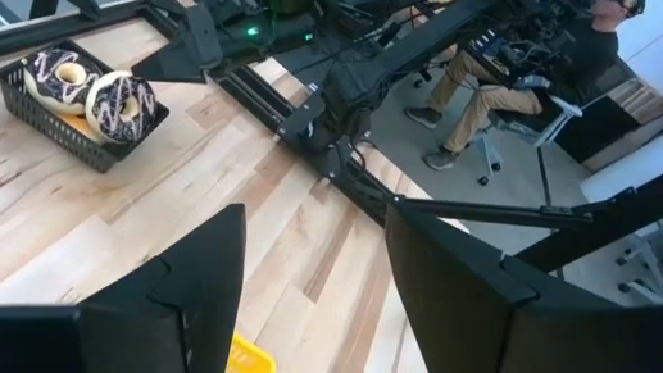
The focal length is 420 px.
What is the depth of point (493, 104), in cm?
218.5
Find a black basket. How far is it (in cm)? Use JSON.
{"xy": [99, 155], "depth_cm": 45.8}
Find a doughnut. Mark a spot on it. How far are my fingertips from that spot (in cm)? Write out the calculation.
Where the fingertips would meet: at (322, 218), depth ≈ 11.0 cm
Doughnut: at (119, 109), depth ≈ 46.1 cm
Ahead = object depth − fingertip depth = 46.1 − 11.0 = 35.1 cm
Right of the fingertips ≈ -19.2 cm
Down from the fingertips ≈ -6.0 cm
Straight-line distance = √(ahead² + right² + down²) = √(35.1² + (-19.2)² + (-6.0)²) = 40.5 cm
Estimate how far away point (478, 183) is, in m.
2.877
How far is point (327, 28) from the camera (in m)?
0.464
